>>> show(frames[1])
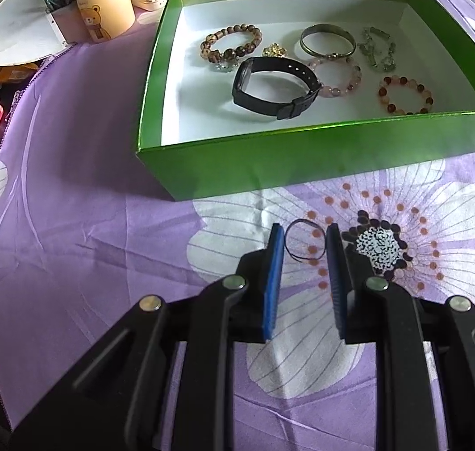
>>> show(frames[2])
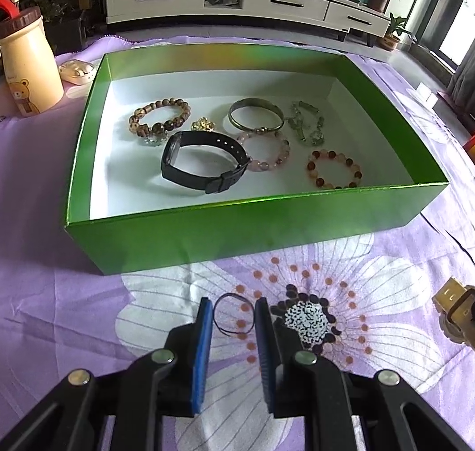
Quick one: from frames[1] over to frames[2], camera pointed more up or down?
up

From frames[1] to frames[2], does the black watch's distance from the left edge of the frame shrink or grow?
shrink

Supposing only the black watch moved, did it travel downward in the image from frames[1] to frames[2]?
yes

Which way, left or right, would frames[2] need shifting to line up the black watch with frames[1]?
right

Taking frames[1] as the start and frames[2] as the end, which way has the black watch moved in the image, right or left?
left

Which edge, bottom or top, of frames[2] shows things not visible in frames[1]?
top

